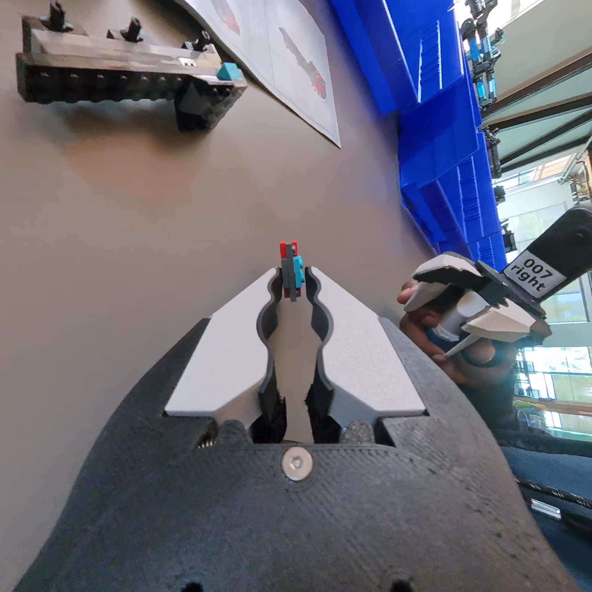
The 3D distance between pixel column 558, row 339 and pixel column 278, row 233 comes to 6882 mm.
The distance between the lens and pixel column 541, row 363 is 4869 mm.
Seen from the camera, pixel column 558, row 339 lies at a depth of 4767 mm.
Checking pixel column 69, row 376 against pixel column 278, row 233, the farther from the camera turns out to be pixel column 278, row 233.
Of pixel column 18, row 462 and pixel column 188, row 162, the shallower in depth is pixel column 18, row 462.
The distance between the lens and pixel column 56, row 343 is 83 mm.
The vector from pixel column 18, row 462 to pixel column 541, row 363 has a length of 6974 mm.
